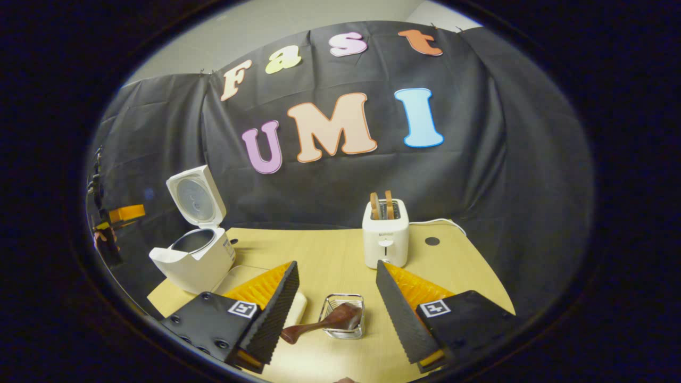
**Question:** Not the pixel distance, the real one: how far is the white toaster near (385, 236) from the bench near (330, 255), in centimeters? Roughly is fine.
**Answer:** Around 24 centimeters

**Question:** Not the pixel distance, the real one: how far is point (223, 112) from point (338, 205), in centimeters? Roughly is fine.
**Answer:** Around 98 centimeters

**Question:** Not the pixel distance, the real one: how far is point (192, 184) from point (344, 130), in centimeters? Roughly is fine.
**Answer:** Around 65 centimeters

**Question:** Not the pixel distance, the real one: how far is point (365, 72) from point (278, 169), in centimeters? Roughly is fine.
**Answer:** Around 69 centimeters

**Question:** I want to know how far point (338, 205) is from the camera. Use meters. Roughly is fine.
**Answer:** Around 0.80 meters

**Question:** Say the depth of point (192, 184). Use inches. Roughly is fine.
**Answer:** Around 17 inches

